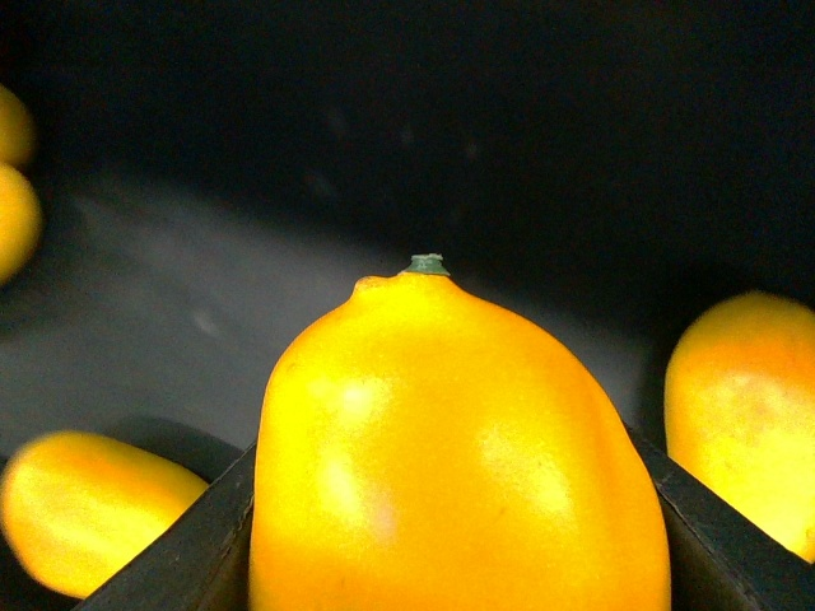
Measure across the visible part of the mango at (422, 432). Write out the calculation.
Real span ≈ 5.5 cm
Edge pixels: (259, 432), (625, 432)
Span in pixels = 625 - 259 = 366 px
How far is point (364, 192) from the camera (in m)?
0.281
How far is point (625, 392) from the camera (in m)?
0.240
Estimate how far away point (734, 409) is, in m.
0.183
